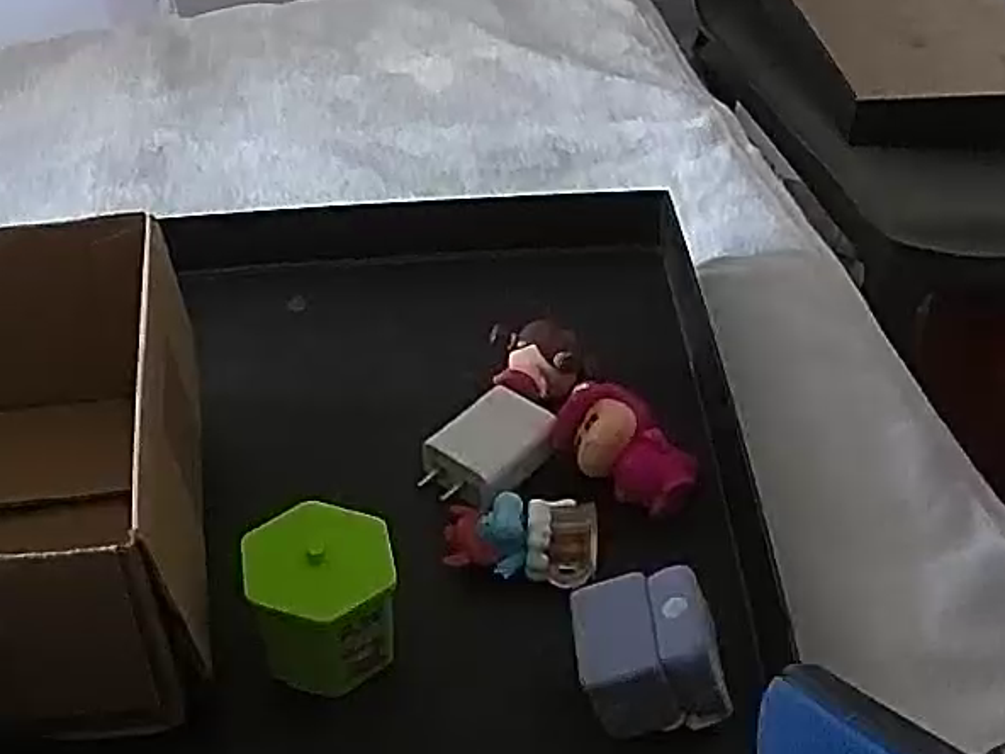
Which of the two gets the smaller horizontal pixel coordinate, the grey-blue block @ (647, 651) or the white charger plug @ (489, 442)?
the white charger plug
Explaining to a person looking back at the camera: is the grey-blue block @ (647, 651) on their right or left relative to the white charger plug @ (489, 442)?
left
